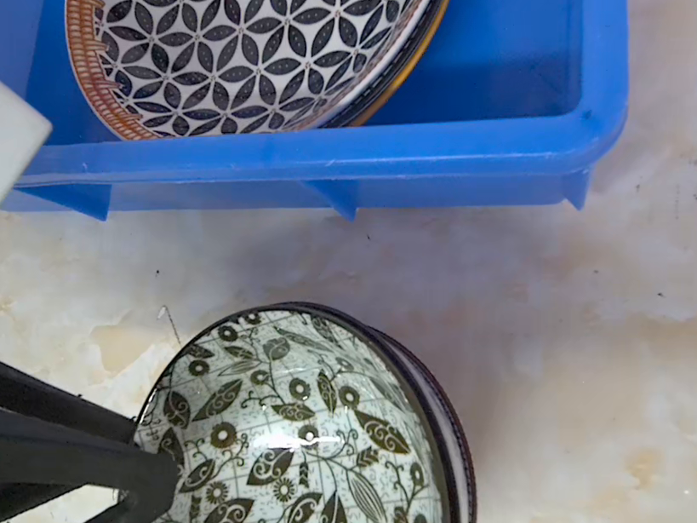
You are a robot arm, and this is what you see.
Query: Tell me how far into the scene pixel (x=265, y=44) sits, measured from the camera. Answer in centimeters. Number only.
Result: 27.8
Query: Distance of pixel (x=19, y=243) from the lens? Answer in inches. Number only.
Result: 14.0
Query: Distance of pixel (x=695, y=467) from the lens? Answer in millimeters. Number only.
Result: 214
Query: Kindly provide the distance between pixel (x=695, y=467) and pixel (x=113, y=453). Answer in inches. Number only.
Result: 8.1
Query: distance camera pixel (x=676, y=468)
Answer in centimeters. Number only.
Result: 21.6
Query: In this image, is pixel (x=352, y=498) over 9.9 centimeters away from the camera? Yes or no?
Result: yes
